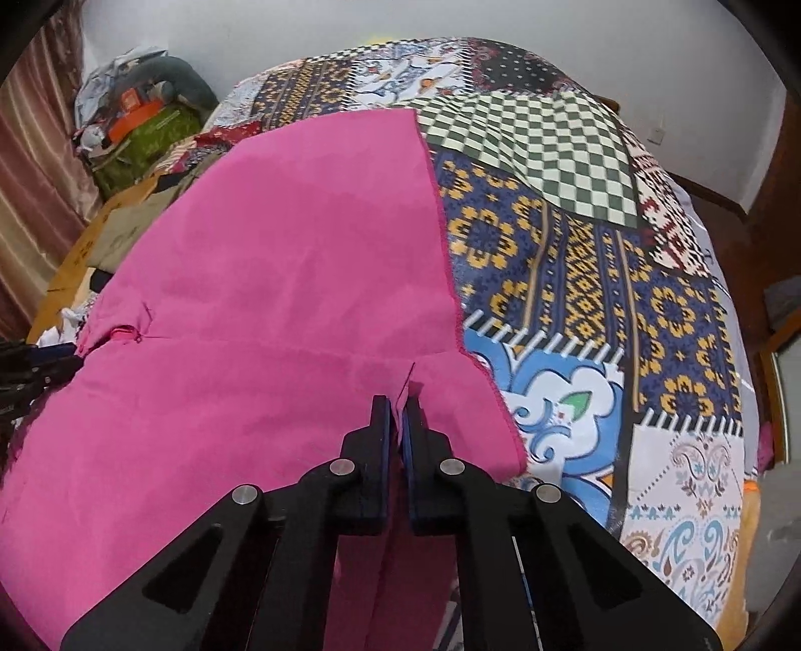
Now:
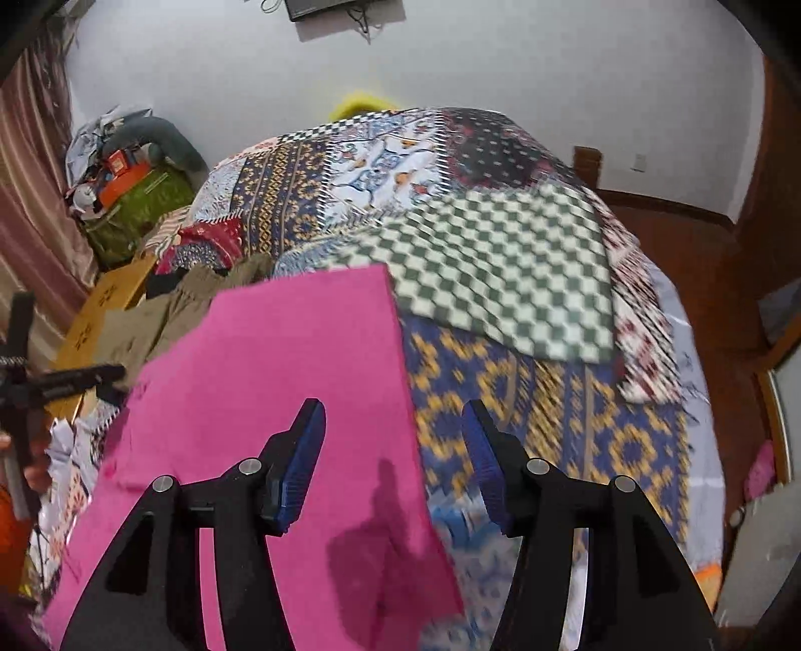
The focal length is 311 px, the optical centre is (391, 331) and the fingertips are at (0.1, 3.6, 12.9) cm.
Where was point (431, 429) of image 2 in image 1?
[465, 237]
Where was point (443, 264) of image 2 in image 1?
[470, 125]
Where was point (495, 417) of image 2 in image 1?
[532, 241]
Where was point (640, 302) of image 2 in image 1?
[660, 190]
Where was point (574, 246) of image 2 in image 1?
[595, 133]
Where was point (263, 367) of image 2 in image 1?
[283, 181]
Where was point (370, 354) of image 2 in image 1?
[399, 168]
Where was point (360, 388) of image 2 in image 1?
[388, 193]
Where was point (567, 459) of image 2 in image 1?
[611, 303]
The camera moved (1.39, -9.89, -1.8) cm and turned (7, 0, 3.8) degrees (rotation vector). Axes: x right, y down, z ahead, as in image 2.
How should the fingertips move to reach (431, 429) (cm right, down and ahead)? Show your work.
Same point in image 1: (465, 237)
Lens distortion: small
With the camera's turn undone = (465, 237) rotated by (-7, 0, -3.8) degrees = (458, 273)
Disparity in y = 273 - 429 = -156 px
Pixels from centre = 273 - 331 = -58 px
Depth = (focal length * move down - pixels from centre * move ahead) / disparity = (311 * (-9.89) - (-58) * (-1.8)) / (-156) = (-3075.79 - 104.4) / (-156) = -3180.19 / (-156) = 20.4 cm
Right of the camera: about 2.7 cm
Down from the camera: about 6.7 cm
Offset = (right, down, depth) - fingertips = (2.7, 6.7, 20.4) - (0.1, 3.6, 12.9) = (2.6, 3.1, 7.5) cm
If I closed now, would that point be between the fingertips? no
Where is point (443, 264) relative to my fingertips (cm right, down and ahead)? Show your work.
Same point in image 1: (470, 125)
Lens distortion: too large to triangulate
Depth by eye: about 26.1 cm
Right of the camera: about 4.5 cm
Down from the camera: about -5.8 cm
Offset = (right, down, depth) - fingertips = (4.5, -5.8, 26.1) - (0.1, 3.6, 12.9) = (4.4, -9.4, 13.2) cm
If I closed now, would that point be between the fingertips? no
